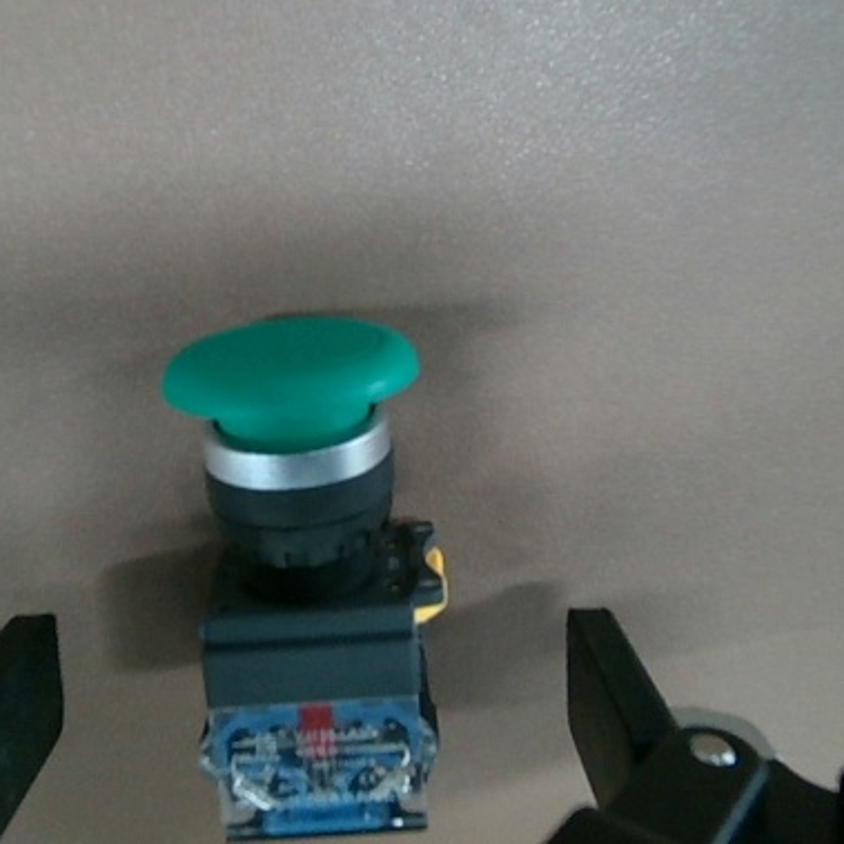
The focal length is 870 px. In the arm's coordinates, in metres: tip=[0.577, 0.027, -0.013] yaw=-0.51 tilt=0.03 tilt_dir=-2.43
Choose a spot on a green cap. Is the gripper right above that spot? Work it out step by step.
Green cap: at (288, 386)
Spot straight below the gripper: (313, 626)
Offset right in the picture ≈ 0.000 m
Offset up in the picture ≈ 0.054 m
Picture right, in the arm's axes = (cos(yaw), sin(yaw)) = (cos(-0.51), sin(-0.51)) = (0.873, -0.488)
Picture up, in the arm's axes = (-sin(yaw), cos(yaw)) = (0.488, 0.873)
Move = offset right × picture right + offset up × picture up = 0.000 × (0.873, -0.488) + 0.054 × (0.488, 0.873) = (0.026, 0.047) m
Goal = tip + move = (0.577, 0.027) + (0.026, 0.047) = (0.603, 0.074) m
Length of the move = √(0.026² + 0.047²) = 0.054 m
Lined up (within 0.02 m)? 0.054 ≥ 0.02, so no
